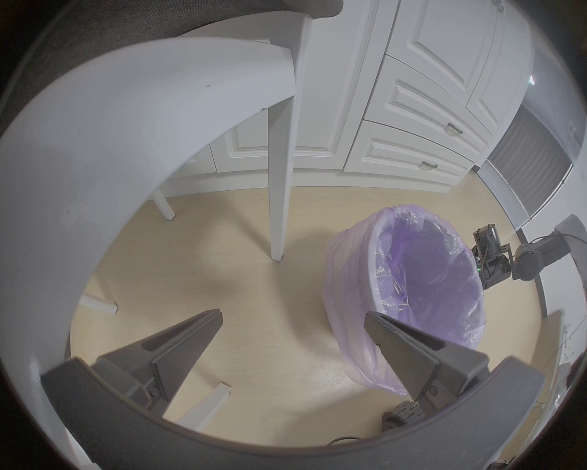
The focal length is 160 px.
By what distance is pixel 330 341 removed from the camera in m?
0.308

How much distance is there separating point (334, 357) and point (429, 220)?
1.072ft

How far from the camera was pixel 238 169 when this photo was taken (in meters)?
0.432

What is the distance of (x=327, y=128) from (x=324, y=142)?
4.3 centimetres

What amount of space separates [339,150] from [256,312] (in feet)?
1.613

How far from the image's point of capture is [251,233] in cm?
43.4

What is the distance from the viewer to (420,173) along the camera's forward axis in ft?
1.778

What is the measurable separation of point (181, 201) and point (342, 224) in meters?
0.543

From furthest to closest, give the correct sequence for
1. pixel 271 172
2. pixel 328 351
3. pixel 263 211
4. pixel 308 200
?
pixel 308 200 → pixel 263 211 → pixel 328 351 → pixel 271 172

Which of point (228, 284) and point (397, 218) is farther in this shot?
point (228, 284)

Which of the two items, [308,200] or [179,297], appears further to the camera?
[308,200]

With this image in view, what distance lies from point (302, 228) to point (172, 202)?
45.7 centimetres

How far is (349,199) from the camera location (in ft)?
1.809

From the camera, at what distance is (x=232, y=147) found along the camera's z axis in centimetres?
37.4

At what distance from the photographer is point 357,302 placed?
16.2 cm

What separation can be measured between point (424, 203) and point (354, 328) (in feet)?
2.501

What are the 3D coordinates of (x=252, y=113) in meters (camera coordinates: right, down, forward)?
(-0.021, -0.061, 0.066)

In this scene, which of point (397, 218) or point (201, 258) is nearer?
point (397, 218)

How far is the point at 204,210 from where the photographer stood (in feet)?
1.505

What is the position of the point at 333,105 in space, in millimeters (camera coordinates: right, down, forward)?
(97, -317, 313)

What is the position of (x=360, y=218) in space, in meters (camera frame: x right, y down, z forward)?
(0.226, -0.058, 0.508)

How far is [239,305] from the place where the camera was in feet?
1.083

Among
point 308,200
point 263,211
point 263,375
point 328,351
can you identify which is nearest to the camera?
point 263,375
